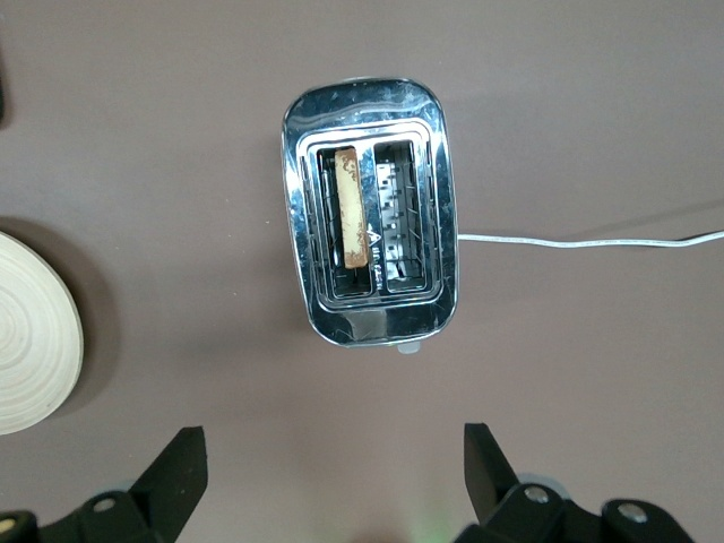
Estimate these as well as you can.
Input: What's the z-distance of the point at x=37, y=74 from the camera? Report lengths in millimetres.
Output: 545 millimetres
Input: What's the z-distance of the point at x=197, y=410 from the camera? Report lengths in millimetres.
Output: 640 millimetres
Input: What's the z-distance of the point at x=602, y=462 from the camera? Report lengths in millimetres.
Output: 654 millimetres
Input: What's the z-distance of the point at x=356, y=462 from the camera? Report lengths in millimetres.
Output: 656 millimetres
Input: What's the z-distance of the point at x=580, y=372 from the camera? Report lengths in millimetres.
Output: 624 millimetres
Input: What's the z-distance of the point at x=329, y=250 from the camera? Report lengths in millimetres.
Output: 422 millimetres
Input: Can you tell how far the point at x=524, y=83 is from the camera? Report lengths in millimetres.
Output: 545 millimetres
